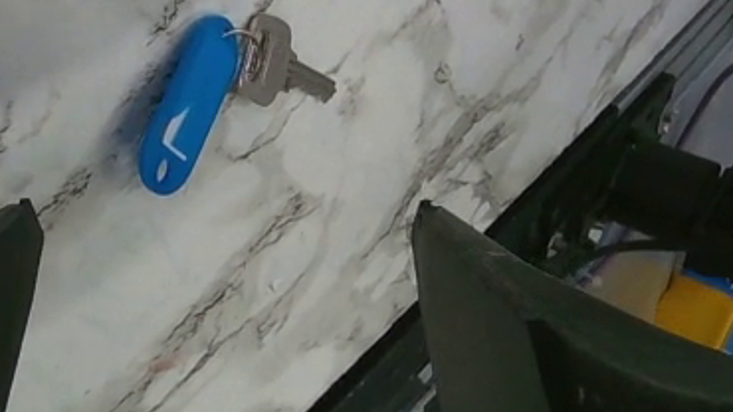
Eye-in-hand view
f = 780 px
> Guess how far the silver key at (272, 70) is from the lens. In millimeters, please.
~222 mm
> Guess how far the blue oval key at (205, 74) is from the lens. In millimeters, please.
~195 mm
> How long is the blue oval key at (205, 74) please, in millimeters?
~48 mm
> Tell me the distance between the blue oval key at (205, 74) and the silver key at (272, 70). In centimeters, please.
~3.3 cm
